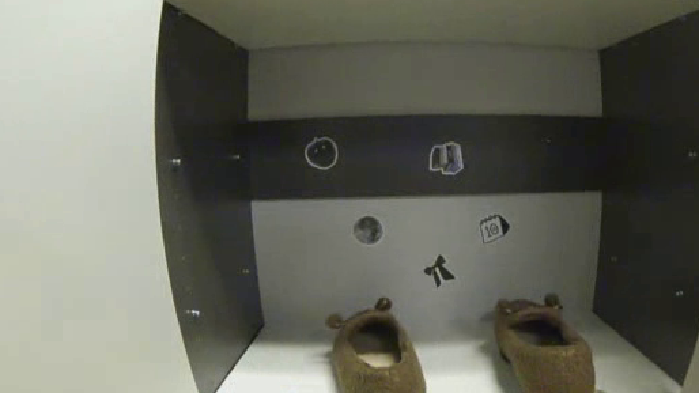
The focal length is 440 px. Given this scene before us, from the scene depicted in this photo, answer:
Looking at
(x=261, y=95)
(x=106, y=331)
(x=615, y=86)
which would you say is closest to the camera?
(x=106, y=331)

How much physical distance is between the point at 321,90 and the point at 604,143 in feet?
1.312

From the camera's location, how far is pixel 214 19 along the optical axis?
0.419 m

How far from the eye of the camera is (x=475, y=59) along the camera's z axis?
0.550 m

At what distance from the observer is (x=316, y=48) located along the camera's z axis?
0.570 meters

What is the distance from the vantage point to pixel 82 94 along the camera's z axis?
223 mm

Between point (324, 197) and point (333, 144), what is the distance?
0.270 ft

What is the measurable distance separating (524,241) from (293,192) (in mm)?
331

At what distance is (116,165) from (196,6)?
21.4cm

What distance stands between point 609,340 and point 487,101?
399mm

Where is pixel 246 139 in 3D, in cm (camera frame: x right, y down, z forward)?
(-14.4, -8.9, 58.8)

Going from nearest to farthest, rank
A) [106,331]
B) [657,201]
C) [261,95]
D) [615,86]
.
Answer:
[106,331] → [657,201] → [615,86] → [261,95]

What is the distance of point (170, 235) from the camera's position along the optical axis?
14.40 inches

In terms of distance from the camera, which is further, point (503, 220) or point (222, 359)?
point (503, 220)

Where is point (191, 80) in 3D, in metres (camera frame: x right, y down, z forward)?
(-0.163, -0.131, 0.406)

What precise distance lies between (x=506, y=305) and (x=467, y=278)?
4.69 inches

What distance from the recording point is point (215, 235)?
1.539 ft

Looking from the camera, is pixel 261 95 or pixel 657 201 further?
pixel 261 95

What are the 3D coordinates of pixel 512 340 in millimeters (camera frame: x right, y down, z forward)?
(156, 162, 383)

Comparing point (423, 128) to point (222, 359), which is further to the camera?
point (423, 128)

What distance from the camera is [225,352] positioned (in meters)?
0.454

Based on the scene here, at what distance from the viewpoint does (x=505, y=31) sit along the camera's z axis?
47.7 centimetres

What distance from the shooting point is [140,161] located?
11.62 inches
